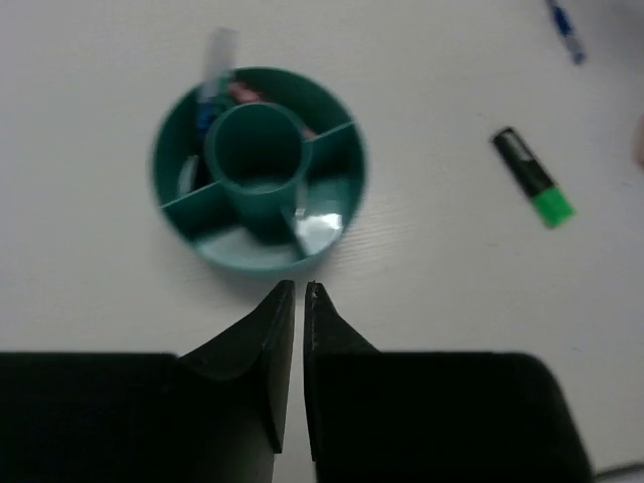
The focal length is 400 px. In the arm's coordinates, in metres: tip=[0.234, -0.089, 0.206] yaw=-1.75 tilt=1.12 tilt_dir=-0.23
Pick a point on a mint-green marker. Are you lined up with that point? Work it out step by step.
Mint-green marker: at (541, 190)
Spot straight below the gripper: (285, 316)
Gap right in the picture ≈ 0.238 m
Gap up in the picture ≈ 0.116 m
Picture right, in the arm's axes = (cos(yaw), sin(yaw)) = (cos(-1.75), sin(-1.75)) = (-0.178, -0.984)
Picture up, in the arm's axes = (-sin(yaw), cos(yaw)) = (0.984, -0.178)
Move = gap right × picture right + gap up × picture up = 0.238 × (-0.178, -0.984) + 0.116 × (0.984, -0.178) = (0.072, -0.255) m
Target = tip + move = (0.234, -0.089) + (0.072, -0.255) = (0.306, -0.344) m
Distance to move = √(0.072² + (-0.255)²) = 0.265 m
Lined up (within 0.02 m)? 0.265 ≥ 0.02, so no
